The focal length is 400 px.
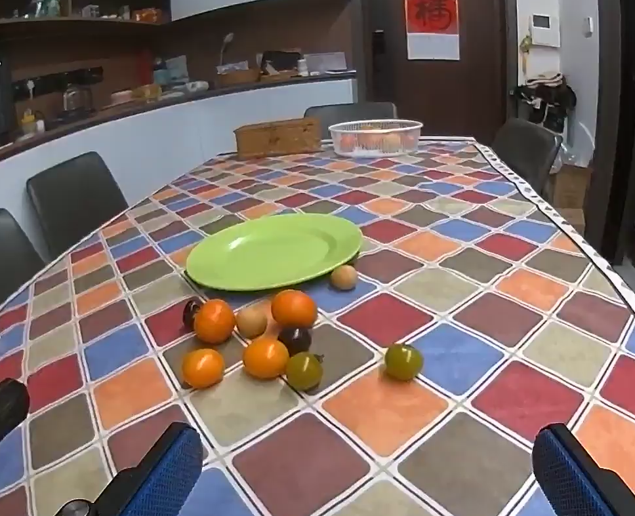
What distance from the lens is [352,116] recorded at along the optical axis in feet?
4.887

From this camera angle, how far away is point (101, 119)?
1.398 metres

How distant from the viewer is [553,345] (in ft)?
0.972

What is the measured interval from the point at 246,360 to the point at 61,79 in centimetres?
198.7

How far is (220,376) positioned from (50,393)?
18.6 cm

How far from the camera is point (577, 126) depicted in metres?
1.838

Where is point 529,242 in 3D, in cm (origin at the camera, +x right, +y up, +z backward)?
(27.9, 2.6, -48.4)

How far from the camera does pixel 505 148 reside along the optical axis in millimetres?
922

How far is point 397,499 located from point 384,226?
41.9 centimetres

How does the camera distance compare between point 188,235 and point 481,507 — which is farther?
point 188,235

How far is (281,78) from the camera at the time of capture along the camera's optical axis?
216.0 cm

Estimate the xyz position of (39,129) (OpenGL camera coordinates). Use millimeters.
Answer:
(-1212, 585, -1388)

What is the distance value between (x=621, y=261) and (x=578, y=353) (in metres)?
2.084

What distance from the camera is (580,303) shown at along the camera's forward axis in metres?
0.345

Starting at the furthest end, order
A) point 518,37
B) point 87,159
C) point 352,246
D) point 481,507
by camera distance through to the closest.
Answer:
point 518,37, point 87,159, point 352,246, point 481,507

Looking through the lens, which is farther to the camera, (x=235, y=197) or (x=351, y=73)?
(x=351, y=73)

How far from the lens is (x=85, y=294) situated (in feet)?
1.639

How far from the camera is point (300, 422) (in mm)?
261

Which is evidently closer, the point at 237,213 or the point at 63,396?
the point at 63,396

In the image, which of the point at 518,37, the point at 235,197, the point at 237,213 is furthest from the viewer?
the point at 518,37

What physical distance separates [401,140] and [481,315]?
2.560 feet

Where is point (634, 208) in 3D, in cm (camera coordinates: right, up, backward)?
(166.2, 32.0, -166.2)

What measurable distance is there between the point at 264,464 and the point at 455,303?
0.237m
